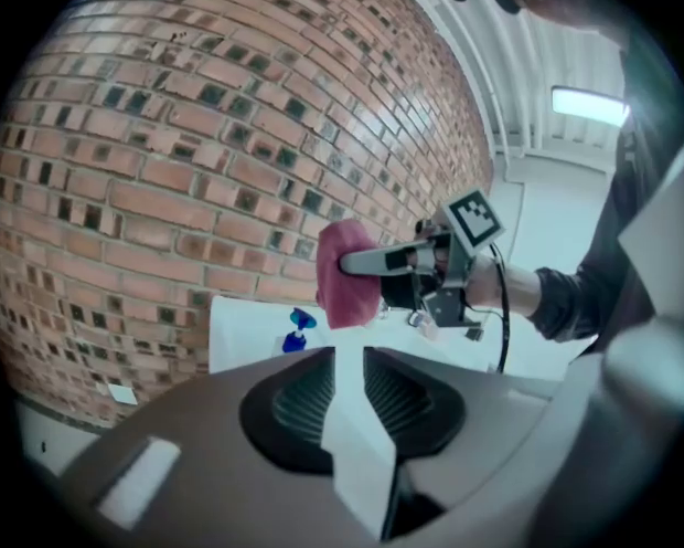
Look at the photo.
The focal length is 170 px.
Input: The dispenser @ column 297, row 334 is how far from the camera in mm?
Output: 209 millimeters
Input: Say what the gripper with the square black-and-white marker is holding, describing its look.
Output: a soft pink item, possibly a cloth
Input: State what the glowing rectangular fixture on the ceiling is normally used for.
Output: lighting the room
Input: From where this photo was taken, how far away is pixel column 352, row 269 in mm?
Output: 186 millimeters
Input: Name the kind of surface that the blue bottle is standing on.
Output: a white tabletop
